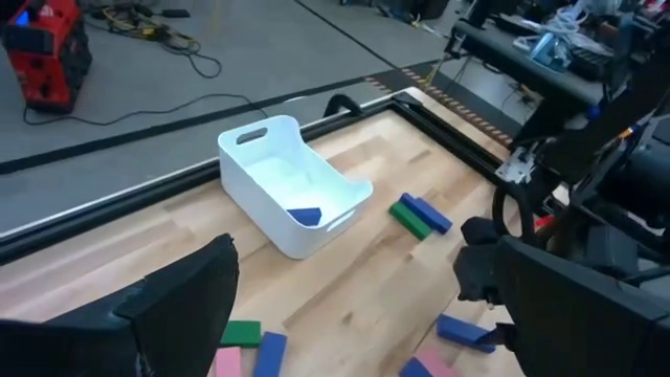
- How far is the pink block located at (228, 355) from the end of the gripper fingers? (Unit: centimetres) No need to be exact. Answer in JSON.
- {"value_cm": 29}
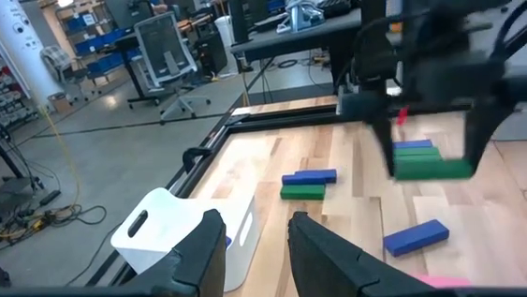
- How far is the blue block located at (428, 233) from the end of the gripper fingers? (Unit: centimetres) No need to be exact. Answer in JSON.
- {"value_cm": 37}
